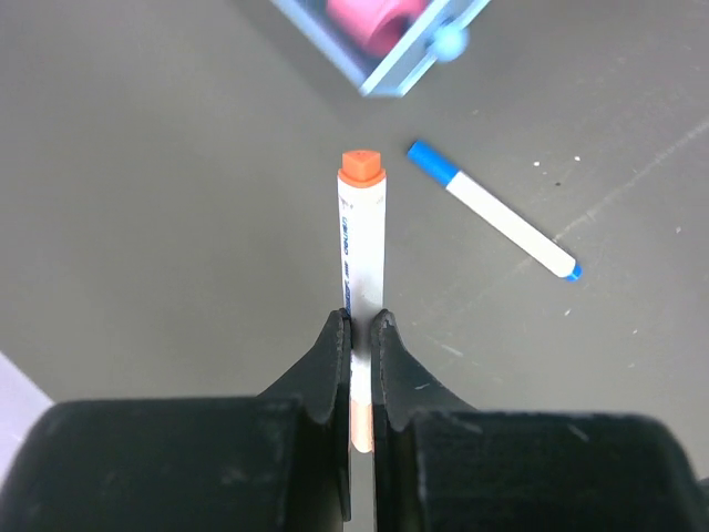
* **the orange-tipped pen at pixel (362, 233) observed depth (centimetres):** 11.9
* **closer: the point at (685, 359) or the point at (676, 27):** point at (676, 27)
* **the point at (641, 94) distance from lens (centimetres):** 22.2
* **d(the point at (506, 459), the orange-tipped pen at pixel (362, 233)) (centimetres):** 9.1
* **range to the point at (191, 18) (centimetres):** 26.8
